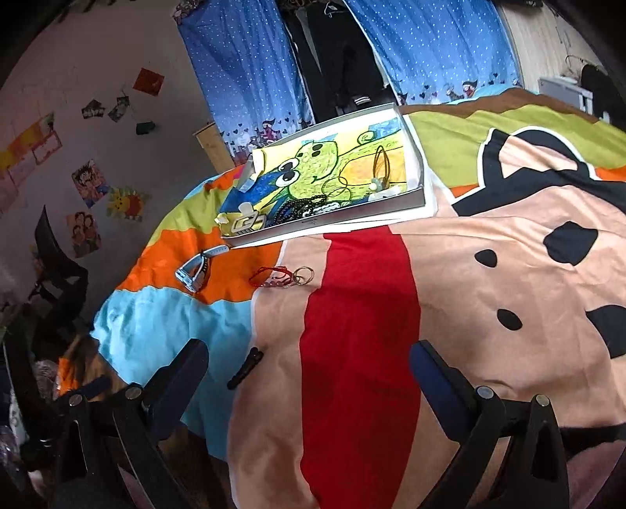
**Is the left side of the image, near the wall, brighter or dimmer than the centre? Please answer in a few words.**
Dimmer than the centre.

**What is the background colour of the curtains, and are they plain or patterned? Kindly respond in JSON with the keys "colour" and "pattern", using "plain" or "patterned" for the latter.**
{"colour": "blue", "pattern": "patterned"}

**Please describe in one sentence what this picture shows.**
A bed with a colourful cartoon-patterned cover holds a shallow box of jewellery and a few loose accessories, with blue curtains behind it, photographs on the wall to the left and black gripper jaws in the foreground.

**Depth check: which is nearer the camera, pixel (289, 469) or pixel (265, 189)? Tell me briefly.**
Should be pixel (289, 469).

